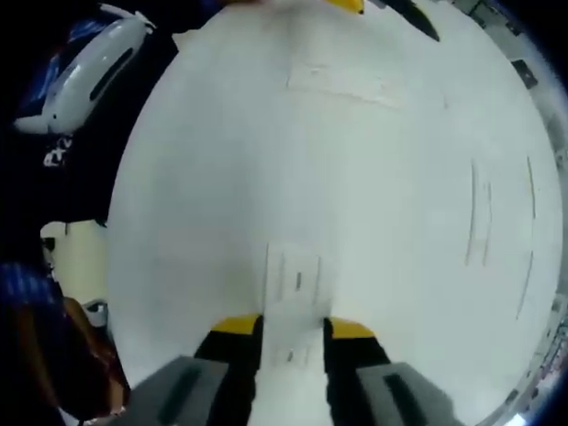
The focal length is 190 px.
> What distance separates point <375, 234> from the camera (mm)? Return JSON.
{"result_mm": 120}
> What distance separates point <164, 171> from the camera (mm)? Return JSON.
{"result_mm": 133}
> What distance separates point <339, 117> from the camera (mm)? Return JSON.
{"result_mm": 128}
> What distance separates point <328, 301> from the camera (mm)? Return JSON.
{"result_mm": 118}
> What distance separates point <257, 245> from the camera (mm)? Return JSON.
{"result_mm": 123}
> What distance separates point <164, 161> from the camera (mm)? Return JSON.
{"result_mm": 133}
